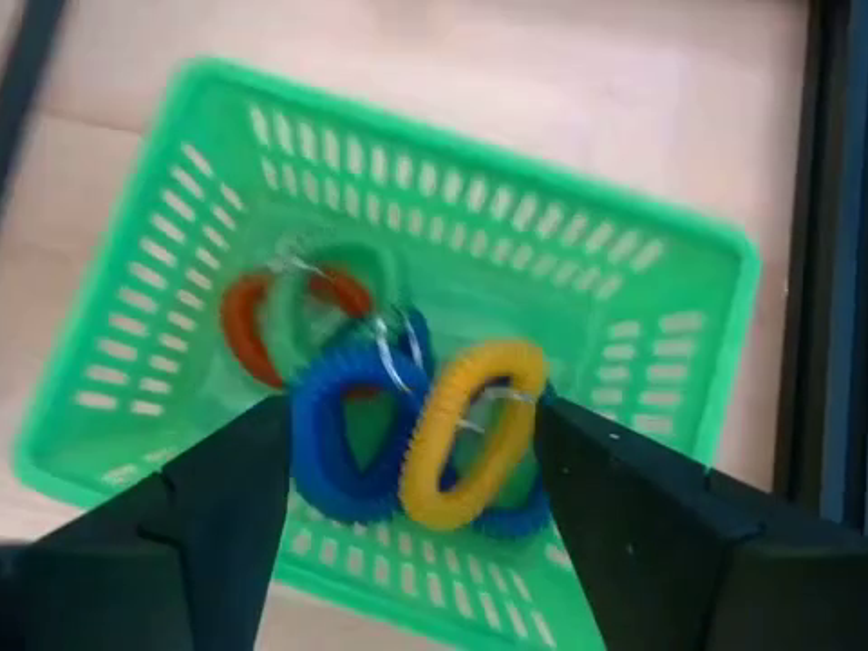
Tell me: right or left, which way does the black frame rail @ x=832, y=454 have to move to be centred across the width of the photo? Left
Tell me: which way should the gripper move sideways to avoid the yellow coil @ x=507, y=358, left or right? Left
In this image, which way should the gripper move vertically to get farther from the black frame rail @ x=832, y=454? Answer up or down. Up
